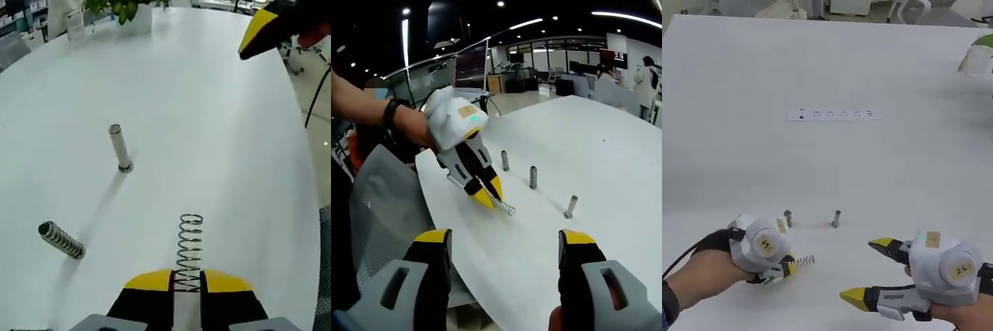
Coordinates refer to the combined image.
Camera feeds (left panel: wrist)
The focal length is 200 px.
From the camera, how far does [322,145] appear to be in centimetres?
139.4

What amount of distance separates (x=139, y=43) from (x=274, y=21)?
554 millimetres

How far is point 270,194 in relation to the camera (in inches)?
7.52

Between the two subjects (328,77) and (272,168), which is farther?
(328,77)

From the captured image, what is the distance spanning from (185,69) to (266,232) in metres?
0.351

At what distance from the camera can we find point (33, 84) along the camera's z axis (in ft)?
1.425

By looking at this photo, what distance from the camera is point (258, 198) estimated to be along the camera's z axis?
18.9 cm

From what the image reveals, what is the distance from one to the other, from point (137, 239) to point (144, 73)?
0.332 metres

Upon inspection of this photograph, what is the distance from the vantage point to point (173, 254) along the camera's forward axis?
0.160m

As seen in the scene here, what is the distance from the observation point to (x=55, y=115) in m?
0.312

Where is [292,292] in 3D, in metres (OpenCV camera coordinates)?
(0.110, 0.112, 0.124)

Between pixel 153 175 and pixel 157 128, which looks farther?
pixel 157 128

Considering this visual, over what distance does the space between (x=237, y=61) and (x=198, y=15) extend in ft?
2.945

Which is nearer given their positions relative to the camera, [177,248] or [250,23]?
[250,23]

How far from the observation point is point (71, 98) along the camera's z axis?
341mm

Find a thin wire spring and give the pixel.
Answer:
(188, 244)

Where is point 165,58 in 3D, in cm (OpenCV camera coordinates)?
(-0.5, -25.5, 43.3)

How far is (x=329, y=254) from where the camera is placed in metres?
0.143

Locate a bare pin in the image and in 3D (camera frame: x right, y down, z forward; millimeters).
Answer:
(118, 148), at (-47, -18, 195)
